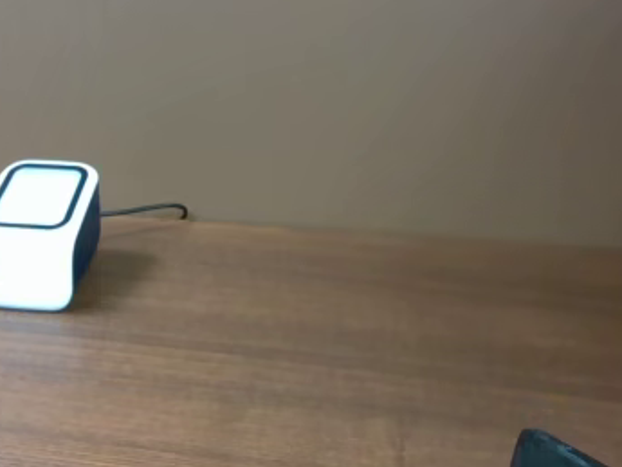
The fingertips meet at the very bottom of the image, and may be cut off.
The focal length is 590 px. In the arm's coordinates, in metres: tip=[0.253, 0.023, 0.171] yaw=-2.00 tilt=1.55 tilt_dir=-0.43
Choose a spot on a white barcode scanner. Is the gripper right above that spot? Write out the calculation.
White barcode scanner: pixel (35, 231)
Where the gripper would land: below the picture
Offset right in the picture ~ -0.148 m
Offset up in the picture ~ 0.341 m
Picture right, in the arm's axes = (cos(yaw), sin(yaw)) = (cos(-2.00), sin(-2.00)) = (-0.416, -0.909)
Picture up, in the arm's axes = (-sin(yaw), cos(yaw)) = (0.909, -0.416)
Move = offset right * picture right + offset up * picture up = -0.148 * (-0.416, -0.909) + 0.341 * (0.909, -0.416) = (0.372, -0.007) m
Goal = tip + move = (0.253, 0.023) + (0.372, -0.007) = (0.625, 0.016) m
Distance to move = sqrt(0.372**2 + (-0.007)**2) = 0.372 m
Lined up (within 0.02 m)? 0.372 >= 0.02, so no
